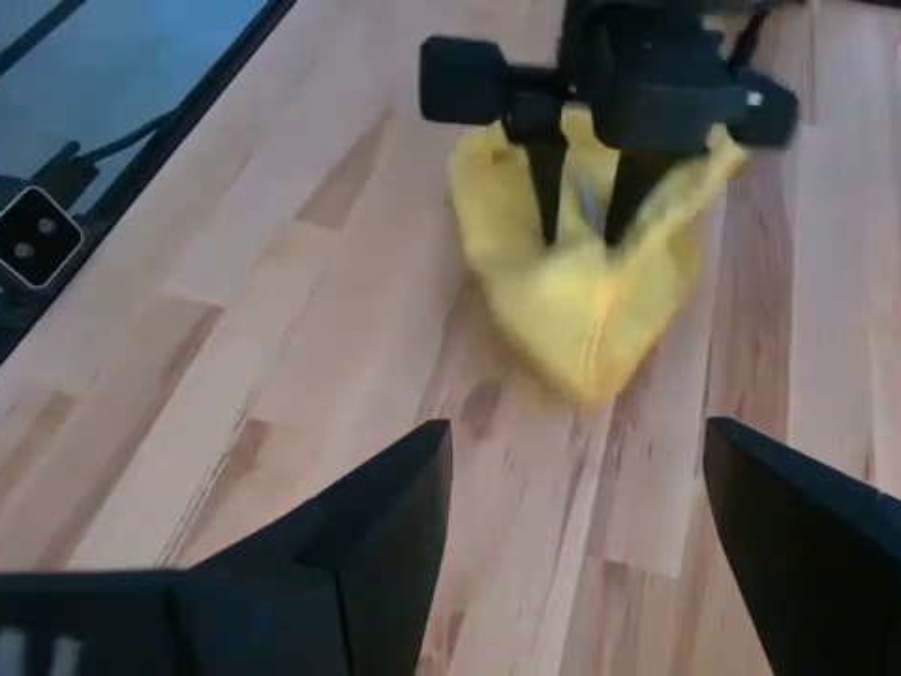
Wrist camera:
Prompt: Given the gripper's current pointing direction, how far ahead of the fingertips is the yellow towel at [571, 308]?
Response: 18.8 centimetres

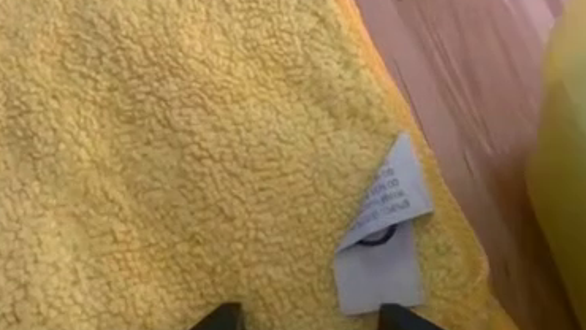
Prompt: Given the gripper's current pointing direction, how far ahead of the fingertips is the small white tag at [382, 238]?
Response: 0.8 centimetres

